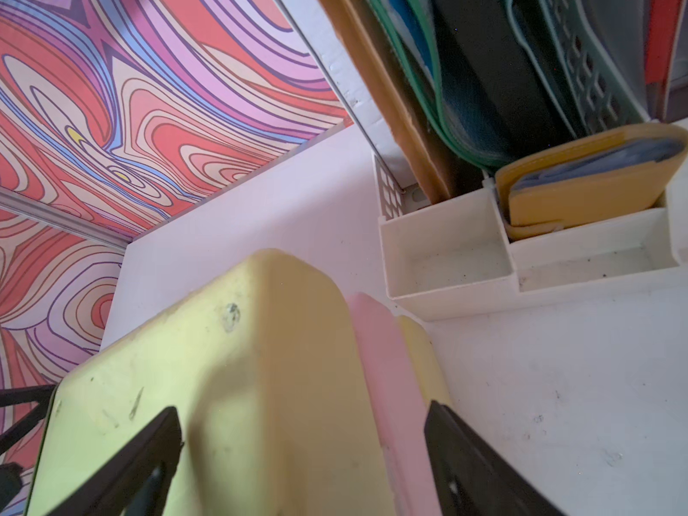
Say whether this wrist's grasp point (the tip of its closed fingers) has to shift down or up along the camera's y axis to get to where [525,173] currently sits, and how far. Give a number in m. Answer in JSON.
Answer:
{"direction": "up", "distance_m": 0.098}

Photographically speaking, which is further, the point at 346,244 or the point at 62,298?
the point at 62,298

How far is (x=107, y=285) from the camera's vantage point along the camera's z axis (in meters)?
0.741

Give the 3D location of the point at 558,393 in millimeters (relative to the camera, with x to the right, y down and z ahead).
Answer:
(157, 94, 238)

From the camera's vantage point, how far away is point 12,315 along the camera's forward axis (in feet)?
1.850

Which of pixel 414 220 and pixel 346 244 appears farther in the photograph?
pixel 346 244

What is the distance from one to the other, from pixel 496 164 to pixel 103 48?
19.91 inches

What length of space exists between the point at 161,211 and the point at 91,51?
362 millimetres

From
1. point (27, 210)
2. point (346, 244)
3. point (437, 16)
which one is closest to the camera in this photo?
point (437, 16)

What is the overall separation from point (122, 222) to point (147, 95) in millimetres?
434

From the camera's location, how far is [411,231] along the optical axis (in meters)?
0.265

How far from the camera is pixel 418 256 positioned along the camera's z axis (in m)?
0.310

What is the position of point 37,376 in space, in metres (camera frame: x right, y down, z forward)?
(-0.711, 0.257, 0.585)

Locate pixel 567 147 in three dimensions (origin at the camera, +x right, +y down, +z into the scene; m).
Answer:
(0.123, -0.058, 0.179)

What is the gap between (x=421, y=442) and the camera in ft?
0.491

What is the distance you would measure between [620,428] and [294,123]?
0.488 metres

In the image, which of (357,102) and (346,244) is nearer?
(357,102)

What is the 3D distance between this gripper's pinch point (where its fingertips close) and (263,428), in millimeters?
22

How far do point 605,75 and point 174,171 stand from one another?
628 millimetres

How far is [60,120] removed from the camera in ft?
1.466

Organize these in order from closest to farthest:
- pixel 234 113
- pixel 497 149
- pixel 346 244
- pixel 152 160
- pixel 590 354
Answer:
pixel 497 149 < pixel 590 354 < pixel 346 244 < pixel 234 113 < pixel 152 160

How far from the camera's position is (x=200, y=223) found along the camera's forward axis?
0.588 meters

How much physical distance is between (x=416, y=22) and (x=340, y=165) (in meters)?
0.296

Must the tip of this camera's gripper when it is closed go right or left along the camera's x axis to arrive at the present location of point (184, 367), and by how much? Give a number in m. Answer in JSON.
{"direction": "left", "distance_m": 0.046}

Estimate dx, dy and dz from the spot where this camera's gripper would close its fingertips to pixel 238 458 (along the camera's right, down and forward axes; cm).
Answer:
(-1.8, 0.1, -1.8)

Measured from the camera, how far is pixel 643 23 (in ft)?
0.492

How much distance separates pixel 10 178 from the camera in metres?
0.557
